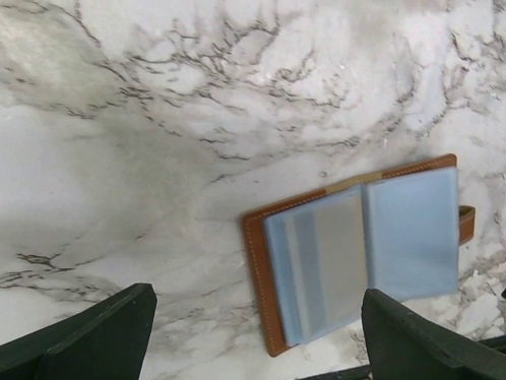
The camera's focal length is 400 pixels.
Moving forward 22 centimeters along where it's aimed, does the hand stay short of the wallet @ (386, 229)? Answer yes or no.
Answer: no
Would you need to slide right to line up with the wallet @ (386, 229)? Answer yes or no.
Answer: yes
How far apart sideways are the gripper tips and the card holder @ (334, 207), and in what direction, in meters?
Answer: right 0.045 meters
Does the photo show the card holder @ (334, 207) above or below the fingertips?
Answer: above
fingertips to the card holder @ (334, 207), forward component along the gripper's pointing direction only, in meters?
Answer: about 0.093 meters
